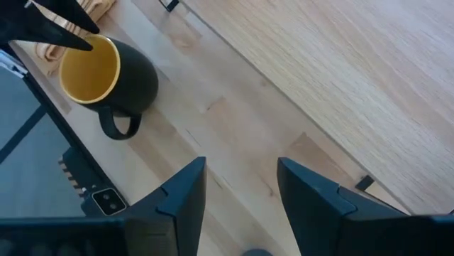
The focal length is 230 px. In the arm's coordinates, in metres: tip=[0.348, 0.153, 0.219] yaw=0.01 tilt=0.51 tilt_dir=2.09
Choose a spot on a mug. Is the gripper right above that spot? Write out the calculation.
Mug: pixel (108, 74)
Where the gripper would land: (276, 152)
Error right in the picture ≈ -0.221 m
Error up in the picture ≈ 0.107 m
Picture right, in the arm's axes = (cos(yaw), sin(yaw)) = (cos(0.01), sin(0.01)) = (1.000, 0.010)
Picture up, in the arm's axes = (-sin(yaw), cos(yaw)) = (-0.010, 1.000)
Move = error right * picture right + error up * picture up = -0.221 * (1.000, 0.010) + 0.107 * (-0.010, 1.000) = (-0.222, 0.105) m
Goal = tip + move = (0.348, 0.153) + (-0.222, 0.105) = (0.126, 0.258) m
Length of the move = sqrt((-0.222)^2 + 0.105^2) = 0.246 m
Lined up (within 0.02 m)? 0.246 >= 0.02, so no
